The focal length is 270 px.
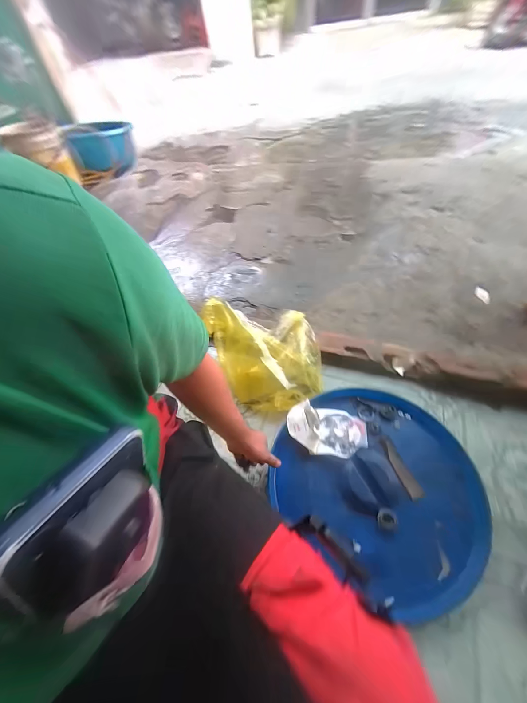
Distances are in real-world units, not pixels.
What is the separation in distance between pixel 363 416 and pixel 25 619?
696 millimetres

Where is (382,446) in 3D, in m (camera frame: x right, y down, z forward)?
(0.290, 0.231, 0.648)

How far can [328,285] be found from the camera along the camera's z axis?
3.163ft

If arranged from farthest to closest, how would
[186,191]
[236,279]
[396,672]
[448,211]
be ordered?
[186,191], [448,211], [236,279], [396,672]

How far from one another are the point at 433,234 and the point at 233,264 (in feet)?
2.856

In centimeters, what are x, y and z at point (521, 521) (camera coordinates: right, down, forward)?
(52.8, 34.8, 54.2)

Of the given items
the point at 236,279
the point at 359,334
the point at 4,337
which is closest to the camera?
the point at 4,337

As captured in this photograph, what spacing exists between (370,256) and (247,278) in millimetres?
510

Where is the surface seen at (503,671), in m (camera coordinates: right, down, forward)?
(0.402, 0.535, 0.444)

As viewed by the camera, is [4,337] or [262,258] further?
[262,258]

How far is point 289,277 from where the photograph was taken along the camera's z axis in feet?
3.257

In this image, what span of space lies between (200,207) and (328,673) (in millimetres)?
1623

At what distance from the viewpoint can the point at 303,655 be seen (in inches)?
6.62

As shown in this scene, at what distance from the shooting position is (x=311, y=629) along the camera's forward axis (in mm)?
179

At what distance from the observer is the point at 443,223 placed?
117.0 centimetres

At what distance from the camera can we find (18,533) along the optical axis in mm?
110

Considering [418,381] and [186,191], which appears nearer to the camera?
[418,381]

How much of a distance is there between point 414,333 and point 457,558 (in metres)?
0.569

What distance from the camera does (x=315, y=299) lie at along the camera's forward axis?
0.943m

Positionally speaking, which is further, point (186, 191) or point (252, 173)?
point (252, 173)

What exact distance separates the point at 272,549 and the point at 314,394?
536mm

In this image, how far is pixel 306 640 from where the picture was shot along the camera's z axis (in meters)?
0.174

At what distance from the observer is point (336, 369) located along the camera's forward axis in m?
0.794
